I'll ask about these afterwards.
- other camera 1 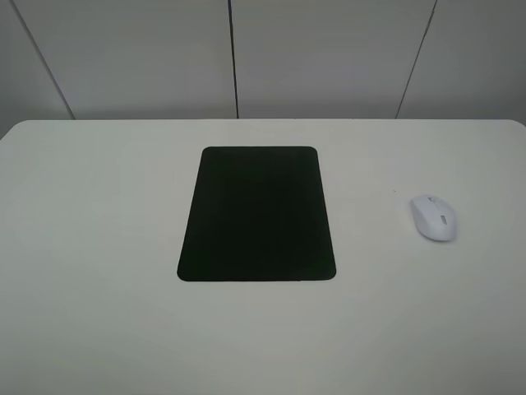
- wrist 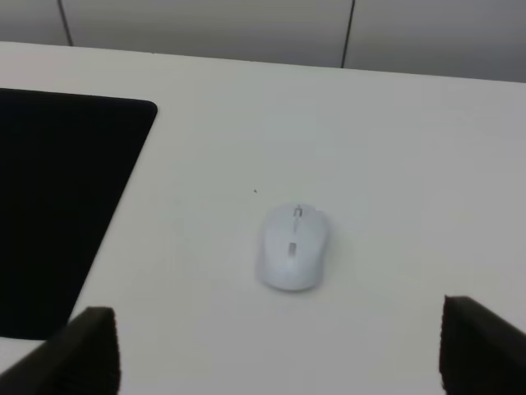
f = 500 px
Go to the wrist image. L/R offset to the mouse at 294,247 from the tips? It comes to 29 mm right.
